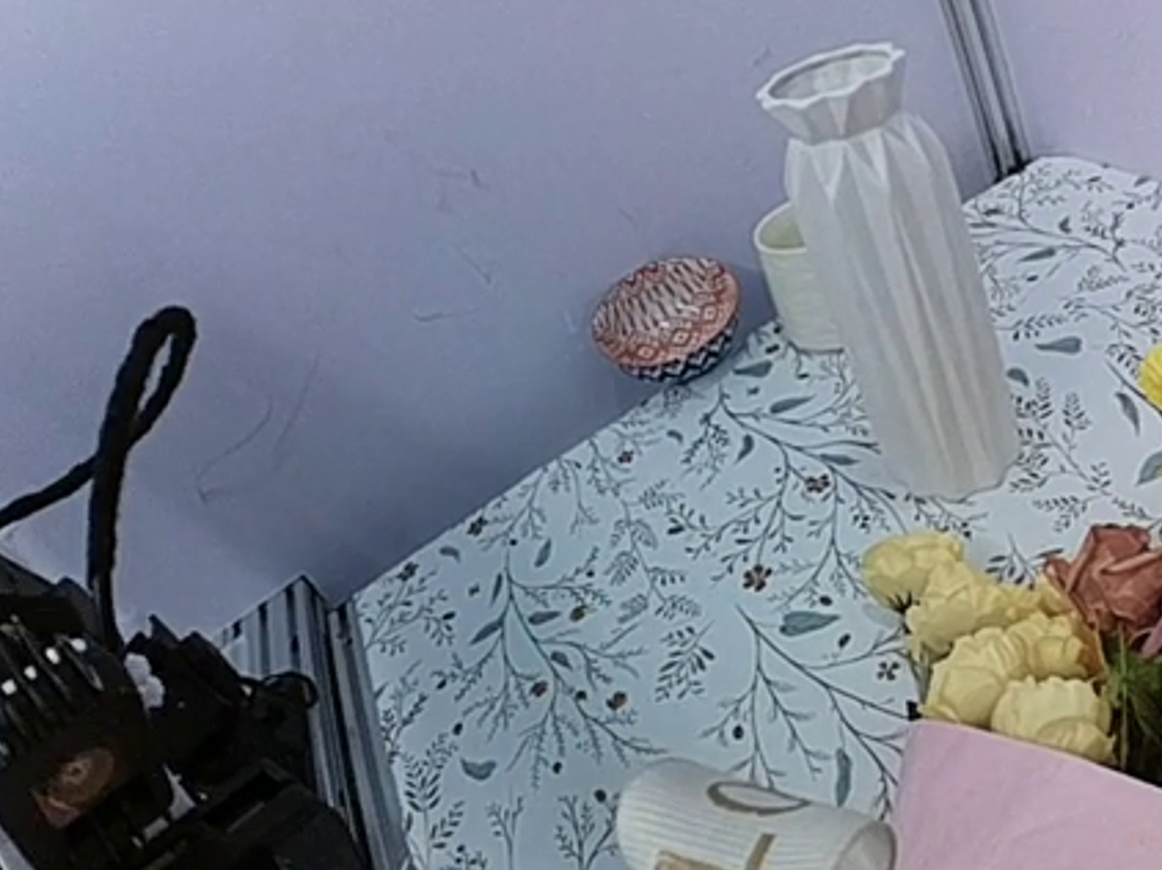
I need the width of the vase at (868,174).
7.5 cm.
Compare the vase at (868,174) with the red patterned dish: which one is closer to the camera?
The vase.
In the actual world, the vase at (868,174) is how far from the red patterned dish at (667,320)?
32.8 cm.
